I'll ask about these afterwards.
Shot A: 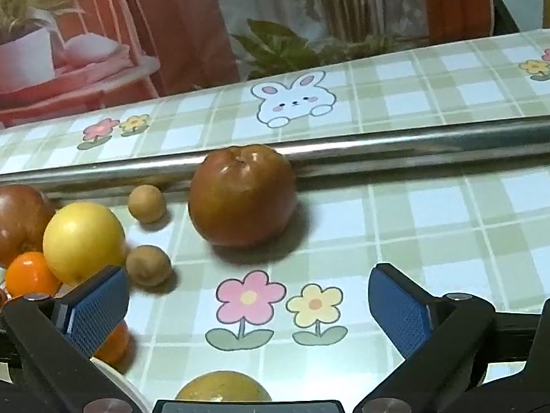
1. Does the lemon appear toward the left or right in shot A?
Left
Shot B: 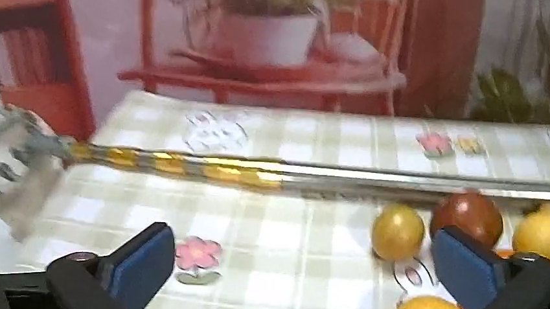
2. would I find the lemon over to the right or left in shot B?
Right
